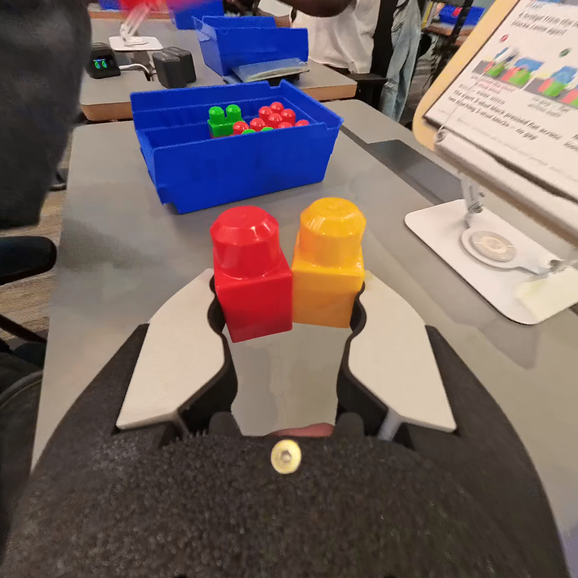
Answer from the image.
Seen from the camera, which is farther off, the point at (194,203) or the point at (348,82)?
a) the point at (348,82) b) the point at (194,203)
a
Seen from the camera, which is farther off, the point at (558,238) or the point at (451,414)?
a) the point at (451,414) b) the point at (558,238)
b
Seen from the camera, which is farther off, the point at (235,196) or the point at (410,323)?
a) the point at (235,196) b) the point at (410,323)
a
